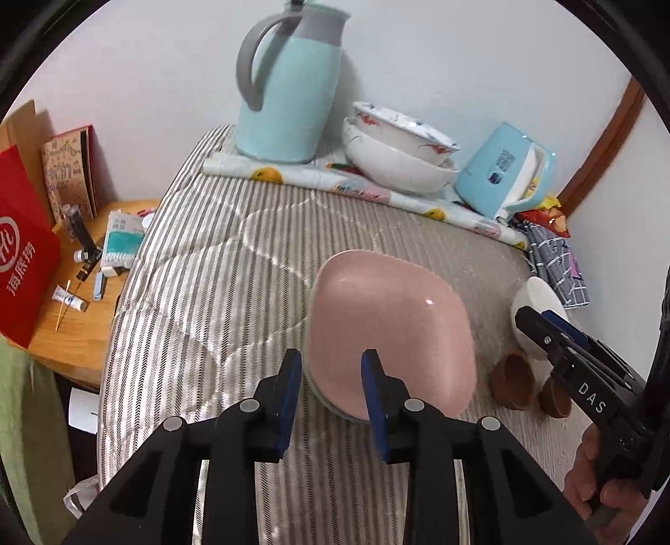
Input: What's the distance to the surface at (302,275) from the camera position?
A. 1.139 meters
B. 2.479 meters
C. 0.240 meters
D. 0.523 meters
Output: C
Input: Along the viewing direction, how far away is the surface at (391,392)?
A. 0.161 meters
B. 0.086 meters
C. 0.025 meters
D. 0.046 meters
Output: B
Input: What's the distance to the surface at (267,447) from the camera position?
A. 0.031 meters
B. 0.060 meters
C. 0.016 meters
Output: B
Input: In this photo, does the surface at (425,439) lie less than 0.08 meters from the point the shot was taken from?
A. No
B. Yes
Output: B
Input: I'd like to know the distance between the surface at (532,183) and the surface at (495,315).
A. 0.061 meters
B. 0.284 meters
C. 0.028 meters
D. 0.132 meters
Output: B
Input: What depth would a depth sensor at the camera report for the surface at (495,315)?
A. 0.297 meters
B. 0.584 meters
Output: A
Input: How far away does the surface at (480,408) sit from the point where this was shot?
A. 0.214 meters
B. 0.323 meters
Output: A
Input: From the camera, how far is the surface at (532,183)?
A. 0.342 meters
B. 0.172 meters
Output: A
